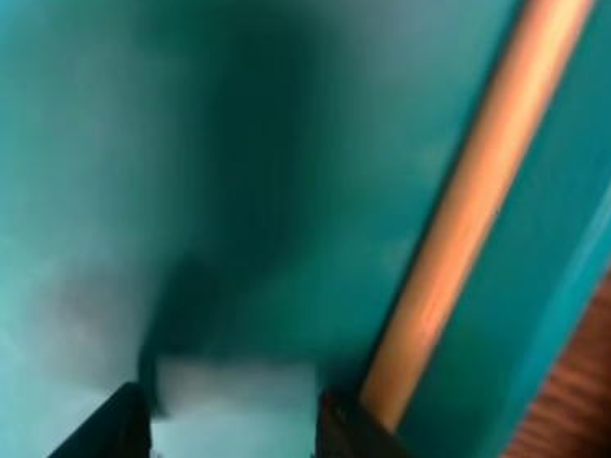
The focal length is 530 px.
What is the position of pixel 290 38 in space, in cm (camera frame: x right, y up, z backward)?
(-0.2, 2.8, -7.9)

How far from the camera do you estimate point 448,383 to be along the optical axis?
0.089 m

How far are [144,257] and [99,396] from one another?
0.030 meters

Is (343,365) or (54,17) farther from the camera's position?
(343,365)

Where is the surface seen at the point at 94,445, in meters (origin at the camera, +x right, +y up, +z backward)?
(-0.027, -0.028, -0.066)

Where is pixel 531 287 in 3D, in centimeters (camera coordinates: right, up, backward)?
(3.2, -0.8, -8.1)

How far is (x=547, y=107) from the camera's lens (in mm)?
78

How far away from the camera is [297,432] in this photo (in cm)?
10.1

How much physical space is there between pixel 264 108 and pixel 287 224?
19 mm

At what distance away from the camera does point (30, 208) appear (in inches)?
3.27

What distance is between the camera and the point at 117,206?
0.085 m

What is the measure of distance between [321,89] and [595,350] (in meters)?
0.069

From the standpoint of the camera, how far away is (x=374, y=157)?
8.3 centimetres

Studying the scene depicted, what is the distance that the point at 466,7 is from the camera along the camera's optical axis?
0.077m

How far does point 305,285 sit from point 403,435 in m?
0.031

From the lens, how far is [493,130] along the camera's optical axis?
0.080m

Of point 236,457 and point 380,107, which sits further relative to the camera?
point 236,457

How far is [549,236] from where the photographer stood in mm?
79

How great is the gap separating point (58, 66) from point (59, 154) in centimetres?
1.4
